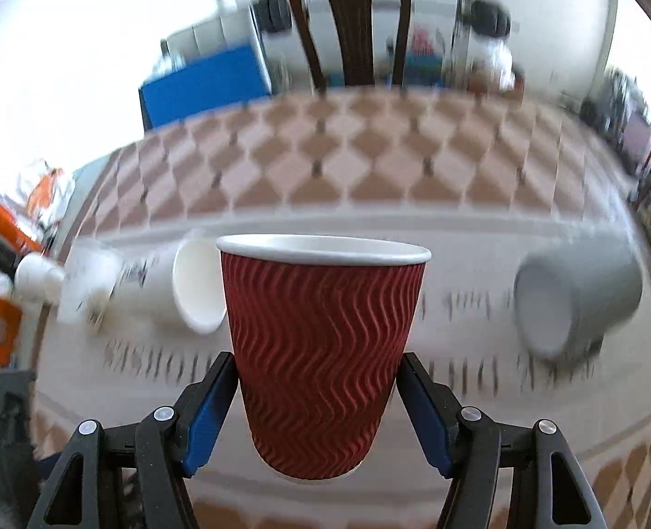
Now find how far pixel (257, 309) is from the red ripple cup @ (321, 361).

0.024 metres.

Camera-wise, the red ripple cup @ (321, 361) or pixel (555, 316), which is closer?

The red ripple cup @ (321, 361).

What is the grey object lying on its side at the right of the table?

A cup

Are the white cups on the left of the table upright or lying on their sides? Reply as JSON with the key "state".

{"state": "lying on their sides"}

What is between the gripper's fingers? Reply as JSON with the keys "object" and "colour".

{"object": "cup", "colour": "red"}

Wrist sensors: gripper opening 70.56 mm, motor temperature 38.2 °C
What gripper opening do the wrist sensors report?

70.56 mm

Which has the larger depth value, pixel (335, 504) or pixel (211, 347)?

Pixel (211, 347).

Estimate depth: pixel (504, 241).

0.235 metres.

